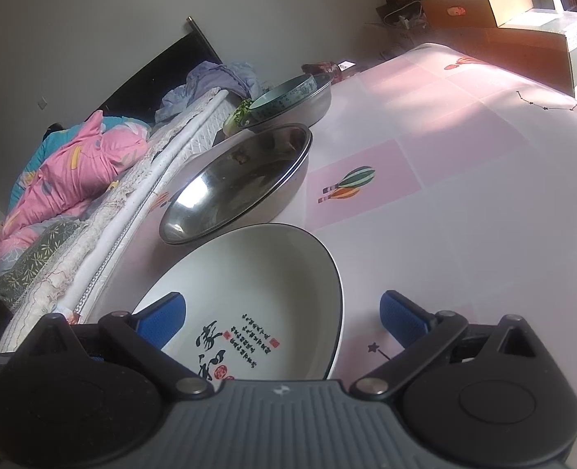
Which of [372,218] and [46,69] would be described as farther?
[46,69]

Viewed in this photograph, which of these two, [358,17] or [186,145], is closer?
[186,145]

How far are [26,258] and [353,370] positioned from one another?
0.75 metres

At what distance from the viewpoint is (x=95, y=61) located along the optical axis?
1778mm

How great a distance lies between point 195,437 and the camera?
43 mm

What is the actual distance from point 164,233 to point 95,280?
0.32 metres

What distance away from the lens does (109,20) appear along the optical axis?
1.60 metres

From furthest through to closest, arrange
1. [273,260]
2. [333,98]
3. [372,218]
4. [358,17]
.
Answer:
1. [358,17]
2. [333,98]
3. [372,218]
4. [273,260]

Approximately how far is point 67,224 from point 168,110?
1114mm

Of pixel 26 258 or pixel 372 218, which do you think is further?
pixel 26 258

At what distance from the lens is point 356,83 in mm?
511

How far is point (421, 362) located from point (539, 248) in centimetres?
12.9

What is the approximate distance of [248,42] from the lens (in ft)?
5.85

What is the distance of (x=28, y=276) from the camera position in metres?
0.49

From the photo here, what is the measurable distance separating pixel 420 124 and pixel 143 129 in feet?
4.60

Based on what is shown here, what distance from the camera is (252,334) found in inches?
7.51

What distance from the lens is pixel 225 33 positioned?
1.74 meters

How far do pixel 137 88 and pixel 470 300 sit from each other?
236.9 cm

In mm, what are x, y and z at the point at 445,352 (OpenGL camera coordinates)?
(41, -31, -69)

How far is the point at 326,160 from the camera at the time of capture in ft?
1.11

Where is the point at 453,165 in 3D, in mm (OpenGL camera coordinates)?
(133, 55, -218)

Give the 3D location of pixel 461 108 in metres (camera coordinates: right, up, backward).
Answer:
(0.184, 0.132, -0.269)

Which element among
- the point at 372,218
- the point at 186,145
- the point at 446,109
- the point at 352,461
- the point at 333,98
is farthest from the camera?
the point at 186,145
